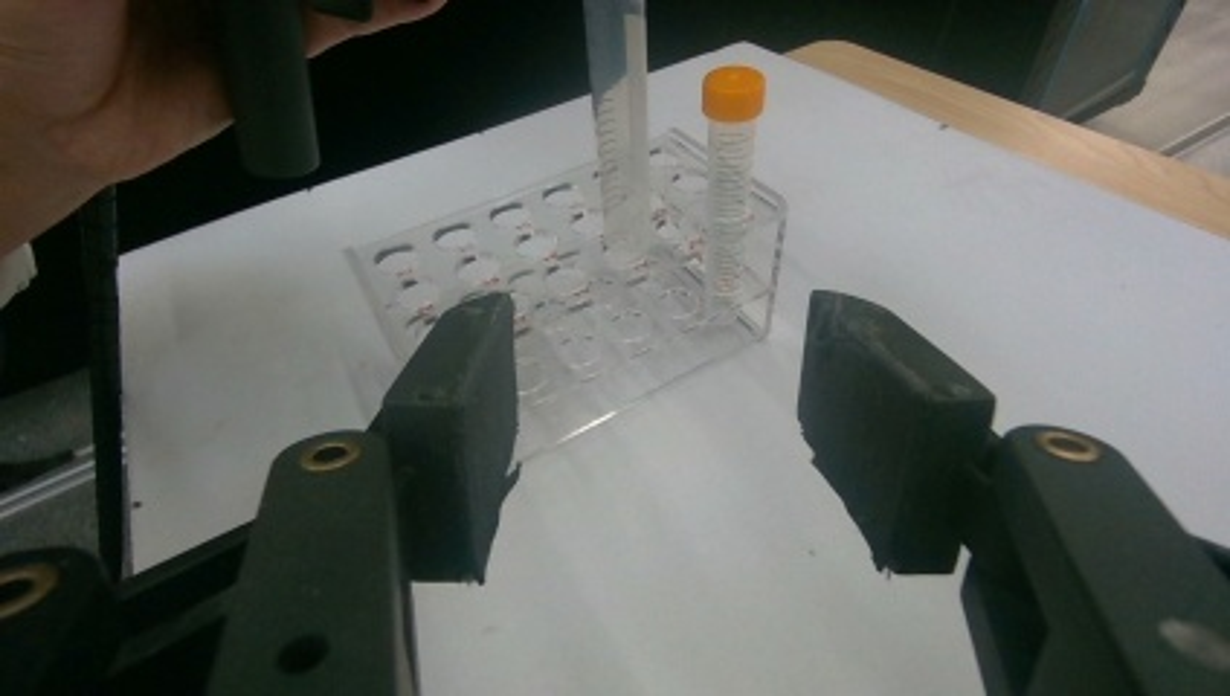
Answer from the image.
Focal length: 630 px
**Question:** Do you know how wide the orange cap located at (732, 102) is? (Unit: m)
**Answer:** 0.020

